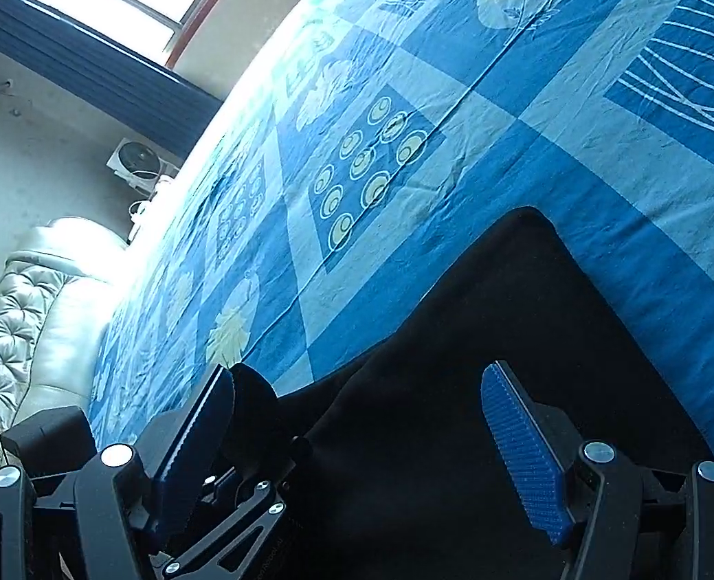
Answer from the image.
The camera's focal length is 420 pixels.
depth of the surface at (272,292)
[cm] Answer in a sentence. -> The surface at (272,292) is at a depth of 41.7 centimeters.
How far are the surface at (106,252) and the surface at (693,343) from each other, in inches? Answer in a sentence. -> The distance of the surface at (106,252) from the surface at (693,343) is about 85.2 inches.
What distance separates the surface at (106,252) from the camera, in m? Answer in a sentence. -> The surface at (106,252) appears at a camera distance of 1.800 meters.
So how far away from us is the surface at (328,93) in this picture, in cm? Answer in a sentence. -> Relative to the camera, the surface at (328,93) sits at a depth of 53.6 centimeters.
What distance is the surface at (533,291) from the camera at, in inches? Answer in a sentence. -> The depth of the surface at (533,291) is 6.0 inches.
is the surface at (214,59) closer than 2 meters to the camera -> no
